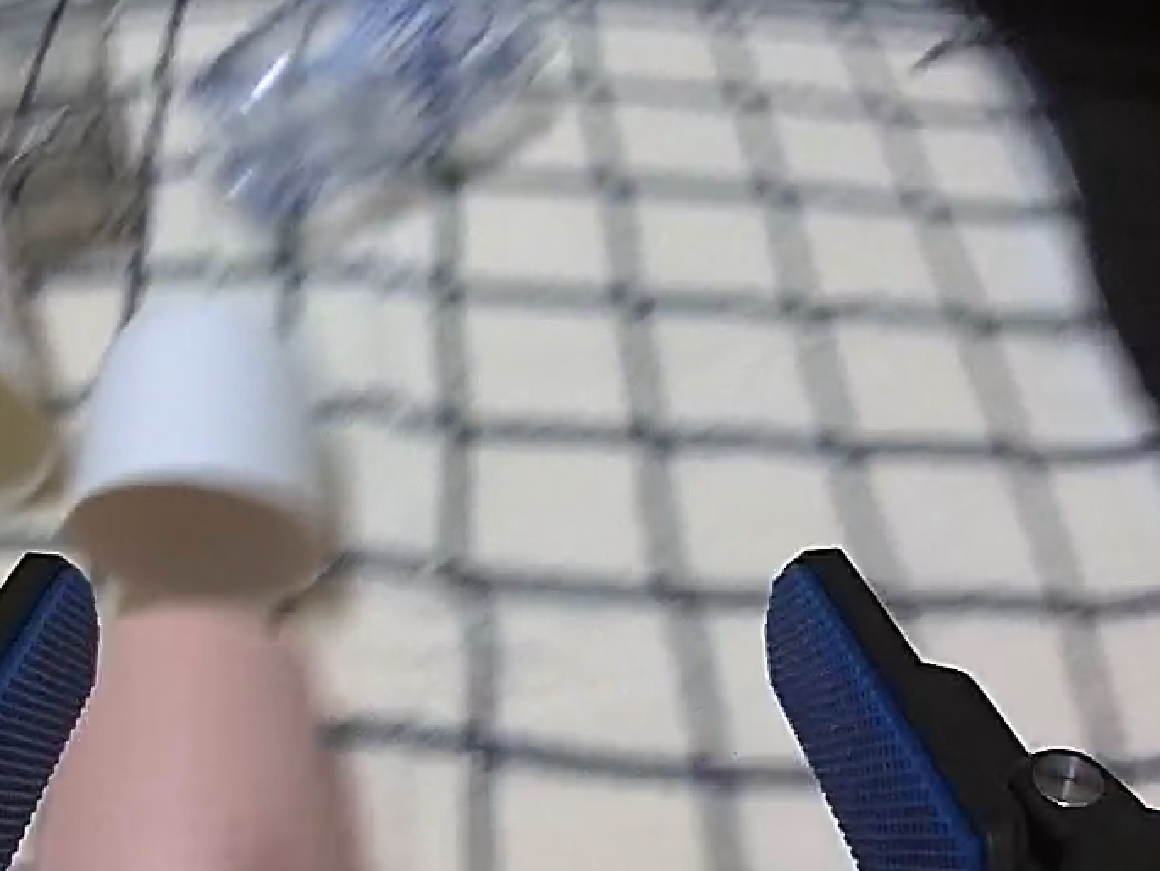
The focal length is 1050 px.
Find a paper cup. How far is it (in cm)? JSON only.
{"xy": [193, 490], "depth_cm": 24.0}
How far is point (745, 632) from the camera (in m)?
0.27
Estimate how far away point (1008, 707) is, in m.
0.24
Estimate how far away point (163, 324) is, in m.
0.27
